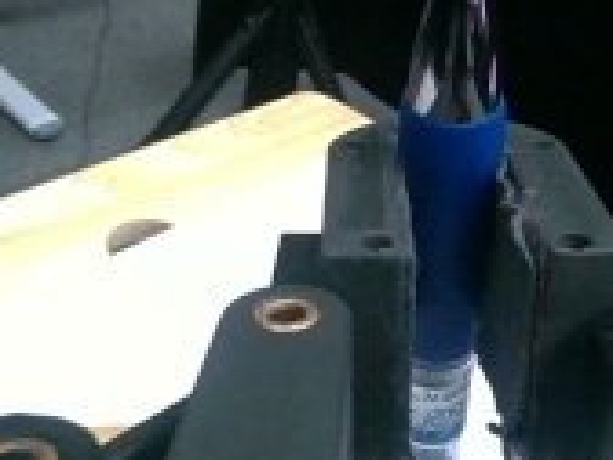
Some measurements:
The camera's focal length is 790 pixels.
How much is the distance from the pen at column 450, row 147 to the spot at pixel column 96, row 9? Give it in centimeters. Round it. Around 215 centimeters.
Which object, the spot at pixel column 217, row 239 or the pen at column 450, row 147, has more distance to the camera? The spot at pixel column 217, row 239.
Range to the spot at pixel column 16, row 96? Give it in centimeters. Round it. Around 161 centimeters.
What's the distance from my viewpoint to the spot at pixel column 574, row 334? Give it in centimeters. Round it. Around 8 centimeters.
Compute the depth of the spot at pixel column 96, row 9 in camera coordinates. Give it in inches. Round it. Around 82 inches.
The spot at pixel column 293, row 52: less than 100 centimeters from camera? No.
